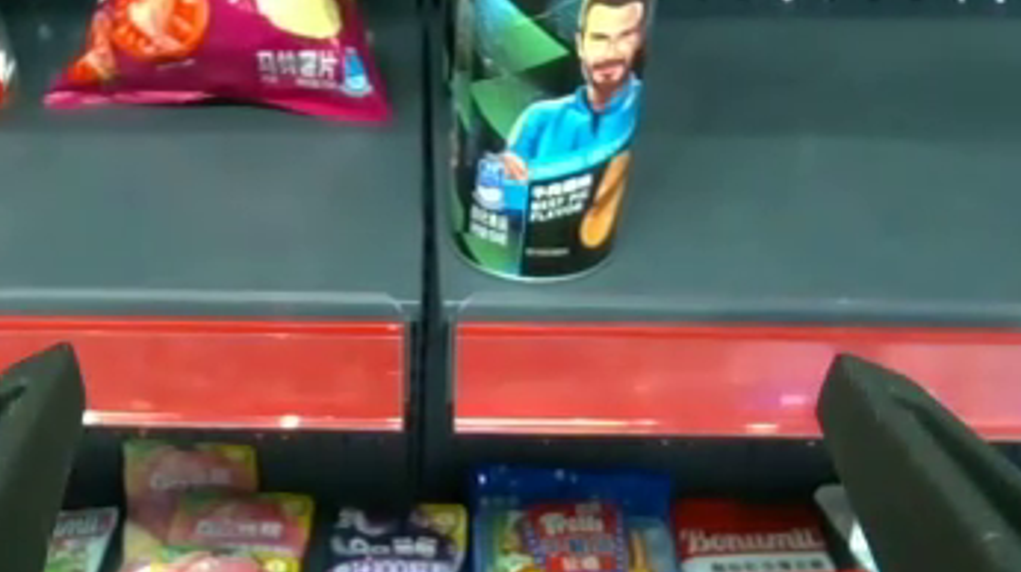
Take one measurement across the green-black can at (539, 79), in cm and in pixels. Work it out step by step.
Actual span ≈ 6.4 cm
Edges: (452, 79), (641, 79)
Apparent span = 641 − 452 = 189 px
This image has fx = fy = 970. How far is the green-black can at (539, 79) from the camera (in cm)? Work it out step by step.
Depth = focal length × actual span ÷ apparent span = 970 × 6.4 ÷ 189 = 32.8 cm
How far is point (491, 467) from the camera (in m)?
0.810
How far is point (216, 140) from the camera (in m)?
0.454
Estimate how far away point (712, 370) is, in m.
0.348
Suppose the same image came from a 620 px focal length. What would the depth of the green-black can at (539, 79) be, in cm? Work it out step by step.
Depth = focal length × actual span ÷ apparent span = 620 × 6.4 ÷ 189 = 21.0 cm
